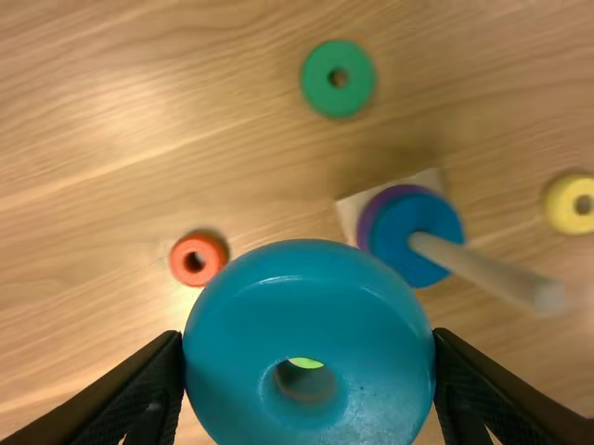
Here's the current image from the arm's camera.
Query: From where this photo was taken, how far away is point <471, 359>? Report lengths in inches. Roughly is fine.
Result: 3 inches.
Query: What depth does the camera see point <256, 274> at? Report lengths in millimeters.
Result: 80 millimeters.
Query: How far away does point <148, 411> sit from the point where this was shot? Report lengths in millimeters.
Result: 66 millimeters.
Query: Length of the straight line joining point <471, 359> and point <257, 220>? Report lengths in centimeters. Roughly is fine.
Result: 25 centimeters.
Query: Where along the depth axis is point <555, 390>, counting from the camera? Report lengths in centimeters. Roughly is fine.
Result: 32 centimeters.
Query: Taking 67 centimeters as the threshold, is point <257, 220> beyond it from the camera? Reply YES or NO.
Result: NO.
